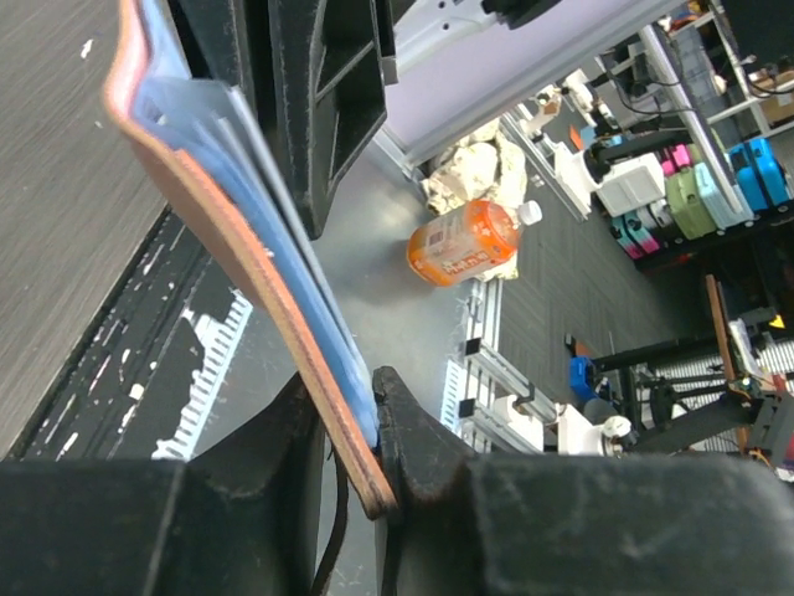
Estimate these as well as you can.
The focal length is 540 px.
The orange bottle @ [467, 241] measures 9.9 centimeters across.
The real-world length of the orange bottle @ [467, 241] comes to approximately 20.2 centimeters.
